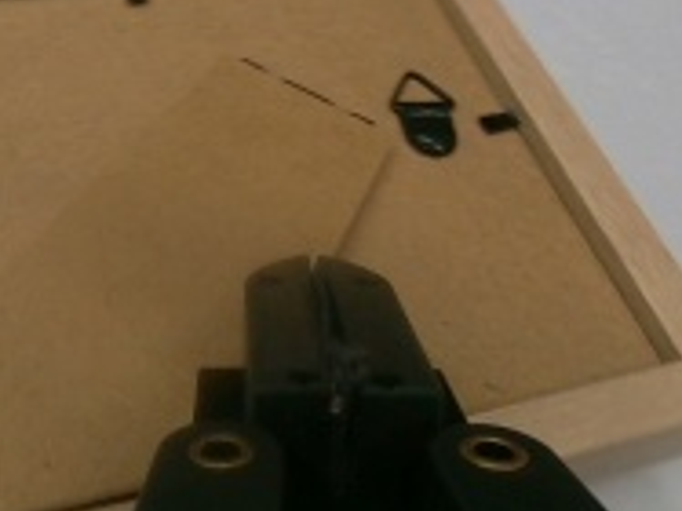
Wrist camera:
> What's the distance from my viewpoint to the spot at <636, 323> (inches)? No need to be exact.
About 5 in
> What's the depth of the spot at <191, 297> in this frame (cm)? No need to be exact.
About 10 cm
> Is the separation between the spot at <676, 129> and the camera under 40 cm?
Yes
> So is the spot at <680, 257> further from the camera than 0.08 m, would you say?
Yes
